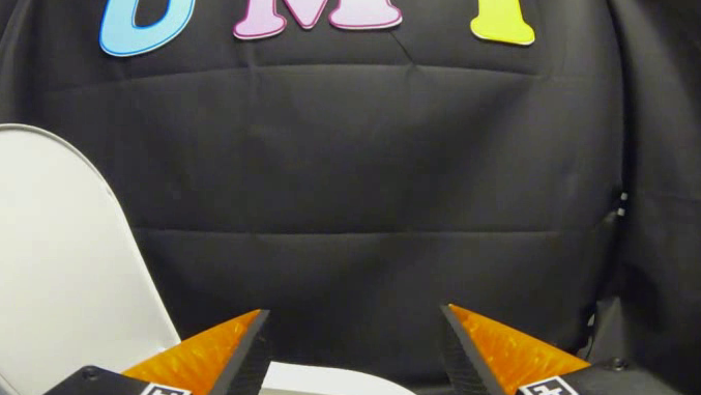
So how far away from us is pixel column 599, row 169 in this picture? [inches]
26.0 inches

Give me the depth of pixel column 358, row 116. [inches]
25.8 inches

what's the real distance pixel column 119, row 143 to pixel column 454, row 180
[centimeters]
75.8 centimeters

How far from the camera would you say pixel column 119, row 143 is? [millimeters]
652 millimeters

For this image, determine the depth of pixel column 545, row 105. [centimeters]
64.2 centimeters

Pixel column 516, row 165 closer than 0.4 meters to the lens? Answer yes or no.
no

